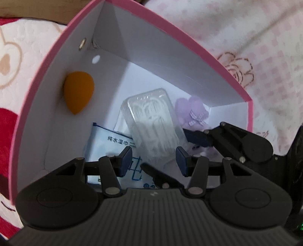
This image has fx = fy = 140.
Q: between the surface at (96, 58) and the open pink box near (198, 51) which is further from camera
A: The surface at (96, 58)
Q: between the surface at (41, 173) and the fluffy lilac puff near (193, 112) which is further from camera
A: The fluffy lilac puff near (193, 112)
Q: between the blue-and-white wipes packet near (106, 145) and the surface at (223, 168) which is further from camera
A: The blue-and-white wipes packet near (106, 145)
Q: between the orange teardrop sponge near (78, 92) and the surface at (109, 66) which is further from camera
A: The surface at (109, 66)
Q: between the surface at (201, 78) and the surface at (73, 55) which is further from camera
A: The surface at (201, 78)
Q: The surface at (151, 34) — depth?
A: About 5.8 inches
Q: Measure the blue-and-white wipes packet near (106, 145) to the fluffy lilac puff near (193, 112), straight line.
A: About 5.7 inches
